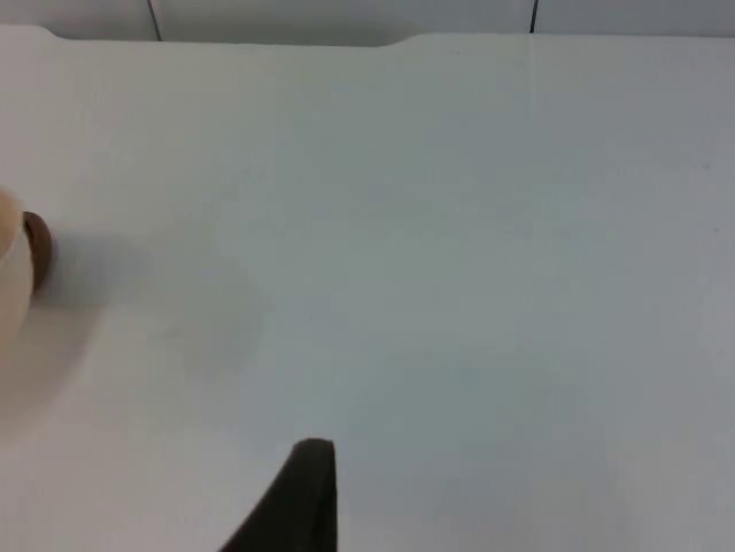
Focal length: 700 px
The spot at pixel 262,156 is at a depth of 23.9 inches.
The spot at pixel 72,492 is at a depth of 16.2 inches.
The spot at pixel 635,337 is at a depth of 18.4 inches.
The spot at pixel 362,69 is at a depth of 27.2 inches.
The spot at pixel 391,490 is at a depth of 15.9 inches.
The spot at pixel 472,130 is at a depth of 24.4 inches.
The distance from the camera to the spot at pixel 80,68 comes out to 27.9 inches.
The segment joining the spot at pixel 80,68 and the spot at pixel 472,130 has a length of 15.7 inches.
